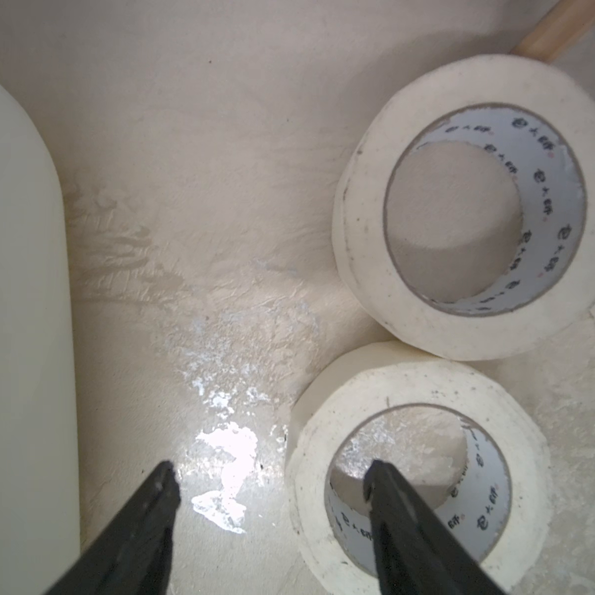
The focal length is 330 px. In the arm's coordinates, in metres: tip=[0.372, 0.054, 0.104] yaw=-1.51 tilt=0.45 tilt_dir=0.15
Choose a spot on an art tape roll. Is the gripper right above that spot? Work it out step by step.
Art tape roll: at (506, 104)
Going straight down, the gripper lands at: (284, 389)
Error right in the picture ≈ 0.090 m
Error up in the picture ≈ 0.122 m
Picture right, in the arm's axes = (cos(yaw), sin(yaw)) = (cos(-1.51), sin(-1.51)) = (0.061, -0.998)
Picture up, in the arm's axes = (-sin(yaw), cos(yaw)) = (0.998, 0.061)
Move = error right × picture right + error up × picture up = 0.090 × (0.061, -0.998) + 0.122 × (0.998, 0.061) = (0.127, -0.082) m
Goal = tip + move = (0.372, 0.054) + (0.127, -0.082) = (0.499, -0.028) m
Distance to move = √(0.127² + (-0.082)²) = 0.151 m
Lined up (within 0.02 m)? 0.151 ≥ 0.02, so no
